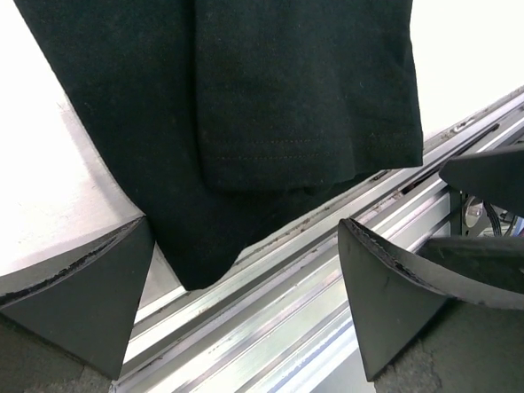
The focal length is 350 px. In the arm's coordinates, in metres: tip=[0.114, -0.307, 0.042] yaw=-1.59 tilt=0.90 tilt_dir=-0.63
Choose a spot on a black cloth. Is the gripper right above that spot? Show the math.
Black cloth: at (237, 95)
Where the gripper would land: (223, 213)
Gap right in the image ≈ 0.001 m
Gap up in the image ≈ 0.054 m
Image right, in the arm's axes = (cos(yaw), sin(yaw)) = (cos(-1.59), sin(-1.59)) = (-0.019, -1.000)
Image up, in the arm's axes = (-sin(yaw), cos(yaw)) = (1.000, -0.019)
Move = gap right × image right + gap up × image up = 0.001 × (-0.019, -1.000) + 0.054 × (1.000, -0.019) = (0.054, -0.002) m
Target = tip + move = (0.114, -0.307) + (0.054, -0.002) = (0.168, -0.309) m
Distance to move = √(0.054² + (-0.002)²) = 0.054 m
Lined up (within 0.02 m)? 0.054 ≥ 0.02, so no
